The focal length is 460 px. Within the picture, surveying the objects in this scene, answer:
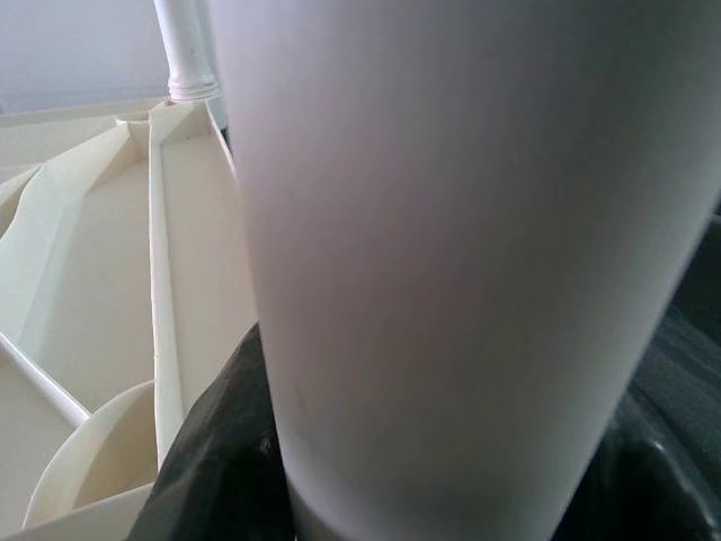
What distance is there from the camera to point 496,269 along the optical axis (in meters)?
0.049

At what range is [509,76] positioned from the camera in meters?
0.042

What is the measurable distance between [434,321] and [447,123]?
0.022m

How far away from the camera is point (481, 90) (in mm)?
42

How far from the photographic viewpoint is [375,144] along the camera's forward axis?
0.154ft

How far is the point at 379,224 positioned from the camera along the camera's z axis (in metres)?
0.050

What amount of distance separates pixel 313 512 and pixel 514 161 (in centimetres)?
5.0

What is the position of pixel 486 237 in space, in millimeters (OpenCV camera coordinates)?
(13, -3, 48)

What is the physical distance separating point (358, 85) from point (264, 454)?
0.046 metres

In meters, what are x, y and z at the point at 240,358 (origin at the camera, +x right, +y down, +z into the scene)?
(-0.019, 0.015, 0.070)

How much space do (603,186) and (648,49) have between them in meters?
0.013

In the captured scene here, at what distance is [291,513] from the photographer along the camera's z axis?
0.062 metres

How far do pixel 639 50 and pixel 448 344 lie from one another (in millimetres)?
35

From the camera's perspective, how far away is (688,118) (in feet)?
0.148

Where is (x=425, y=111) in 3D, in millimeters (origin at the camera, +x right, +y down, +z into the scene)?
(6, -15, 44)

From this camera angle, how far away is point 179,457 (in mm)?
59

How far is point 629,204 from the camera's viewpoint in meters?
0.048
